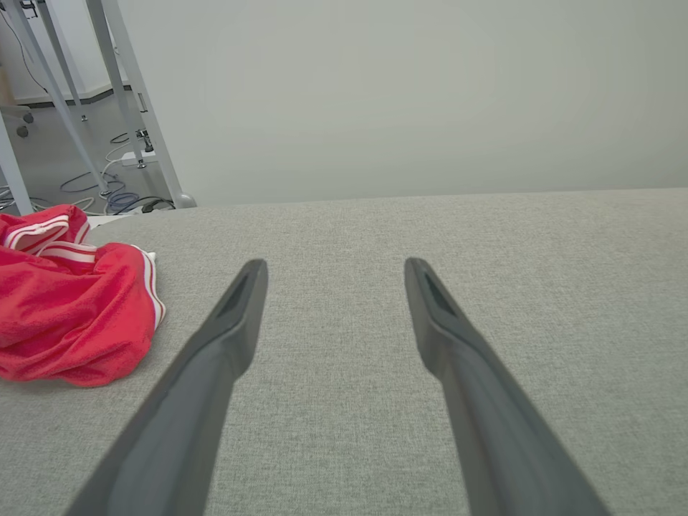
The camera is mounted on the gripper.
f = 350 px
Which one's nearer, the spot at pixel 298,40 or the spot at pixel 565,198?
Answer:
the spot at pixel 565,198
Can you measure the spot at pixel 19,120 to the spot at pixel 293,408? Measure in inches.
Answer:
114.2 inches
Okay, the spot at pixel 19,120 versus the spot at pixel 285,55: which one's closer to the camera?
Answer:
the spot at pixel 285,55
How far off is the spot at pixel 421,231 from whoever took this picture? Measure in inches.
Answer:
14.9 inches
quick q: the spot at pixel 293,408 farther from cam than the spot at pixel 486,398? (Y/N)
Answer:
Y
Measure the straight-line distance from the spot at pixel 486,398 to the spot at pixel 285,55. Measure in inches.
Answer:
24.1 inches
